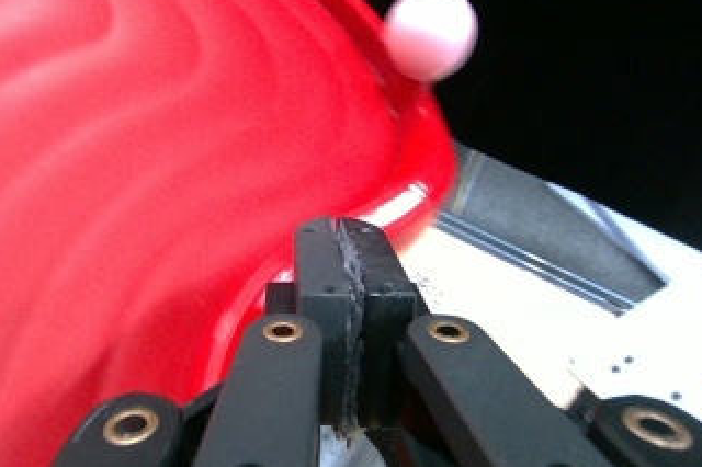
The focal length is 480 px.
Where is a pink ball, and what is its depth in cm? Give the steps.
Pixel: (431, 23)
Endpoints: (385, 35), (474, 35)
Apparent size = 474 - 385 = 89 px
Actual size ≈ 3.2 cm
Depth = focal length × actual size / apparent size = 480 × 3.2 / 89 = 17.3 cm
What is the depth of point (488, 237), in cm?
136.0
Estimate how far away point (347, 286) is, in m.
0.084
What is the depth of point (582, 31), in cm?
77.6
